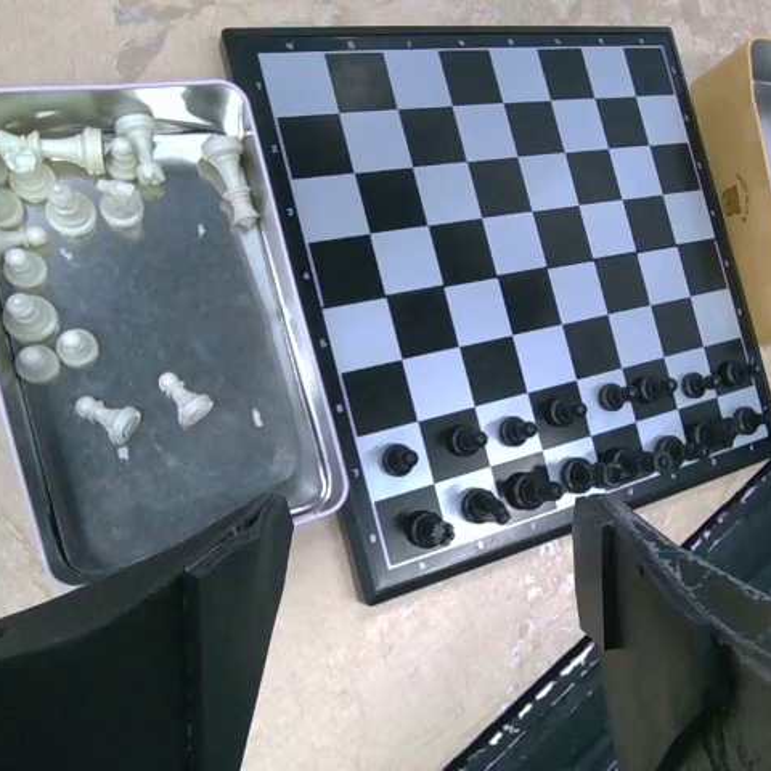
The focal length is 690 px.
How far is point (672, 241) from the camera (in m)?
0.421
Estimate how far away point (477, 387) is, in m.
0.357
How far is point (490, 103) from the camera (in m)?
0.380
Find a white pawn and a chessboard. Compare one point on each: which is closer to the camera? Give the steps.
White pawn: pixel (193, 402), depth ≈ 30.5 cm
Chessboard: pixel (524, 304), depth ≈ 37.4 cm
Compare the depths: 30.5 < 37.4
Answer: white pawn
